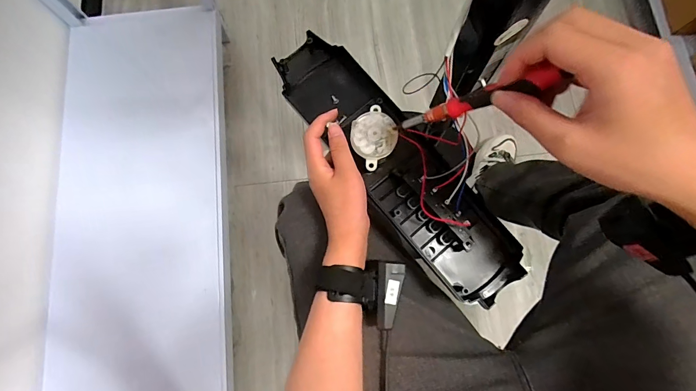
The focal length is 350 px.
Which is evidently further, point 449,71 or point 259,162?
point 259,162

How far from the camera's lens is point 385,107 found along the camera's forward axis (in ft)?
1.322

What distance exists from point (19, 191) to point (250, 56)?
0.672 m

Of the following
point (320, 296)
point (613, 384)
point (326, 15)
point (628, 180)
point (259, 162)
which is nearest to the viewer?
point (628, 180)

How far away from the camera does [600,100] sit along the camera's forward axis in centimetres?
19.3

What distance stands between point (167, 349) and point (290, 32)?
947 millimetres

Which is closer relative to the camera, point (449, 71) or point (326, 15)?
point (449, 71)

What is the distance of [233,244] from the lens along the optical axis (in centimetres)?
94.5

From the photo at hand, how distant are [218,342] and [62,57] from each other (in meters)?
0.869

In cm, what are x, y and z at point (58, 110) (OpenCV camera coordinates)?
(-75.1, -22.0, 91.0)

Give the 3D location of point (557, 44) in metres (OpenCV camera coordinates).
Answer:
(0.119, -0.086, 0.199)

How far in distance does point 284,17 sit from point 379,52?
31.9 centimetres

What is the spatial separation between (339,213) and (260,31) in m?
0.946

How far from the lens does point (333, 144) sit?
0.380 meters

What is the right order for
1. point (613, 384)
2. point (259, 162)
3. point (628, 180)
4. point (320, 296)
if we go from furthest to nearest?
point (259, 162) > point (613, 384) > point (320, 296) > point (628, 180)

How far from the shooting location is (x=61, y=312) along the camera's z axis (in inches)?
31.80

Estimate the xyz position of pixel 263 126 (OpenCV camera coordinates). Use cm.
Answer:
(-24.4, -20.1, 102.0)

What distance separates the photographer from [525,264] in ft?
3.076

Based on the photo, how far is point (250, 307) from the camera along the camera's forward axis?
0.920 m

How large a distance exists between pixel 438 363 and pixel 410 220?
15.8cm

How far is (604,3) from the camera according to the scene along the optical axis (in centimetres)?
113.4

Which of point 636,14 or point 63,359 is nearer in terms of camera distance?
point 63,359

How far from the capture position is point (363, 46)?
43.81 inches
